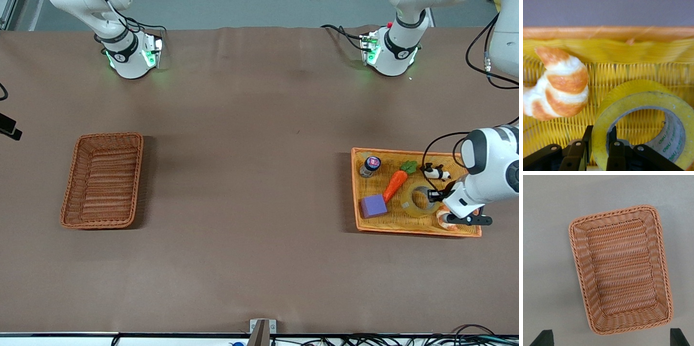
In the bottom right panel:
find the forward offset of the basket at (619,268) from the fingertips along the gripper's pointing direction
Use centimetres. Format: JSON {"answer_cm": 43.7}
